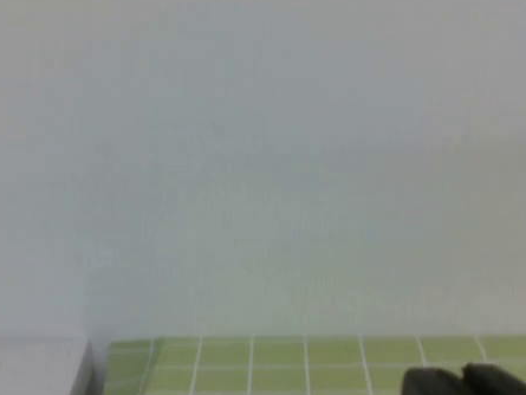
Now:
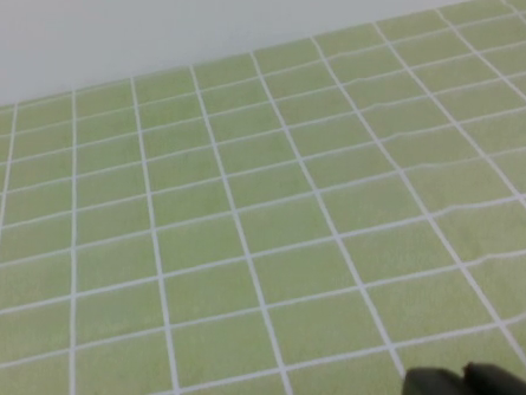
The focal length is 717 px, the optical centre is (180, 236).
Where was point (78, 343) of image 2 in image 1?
out of view
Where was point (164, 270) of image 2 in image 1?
out of view
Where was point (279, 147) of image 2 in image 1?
out of view
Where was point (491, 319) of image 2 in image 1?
out of view
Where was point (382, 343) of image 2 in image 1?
out of view
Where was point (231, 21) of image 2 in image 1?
[401, 305]
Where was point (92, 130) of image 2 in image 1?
[264, 378]
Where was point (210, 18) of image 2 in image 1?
[384, 299]
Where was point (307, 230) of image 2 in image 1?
out of view
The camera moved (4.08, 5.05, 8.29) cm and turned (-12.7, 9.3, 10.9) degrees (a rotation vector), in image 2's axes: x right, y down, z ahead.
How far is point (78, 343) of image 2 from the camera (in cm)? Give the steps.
Match in image 1: out of view, so can't triangulate
Depth by eye ≈ 33.8 cm
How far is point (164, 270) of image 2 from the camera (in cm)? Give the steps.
Match in image 1: out of view, so can't triangulate
Depth by eye ≈ 36.6 cm
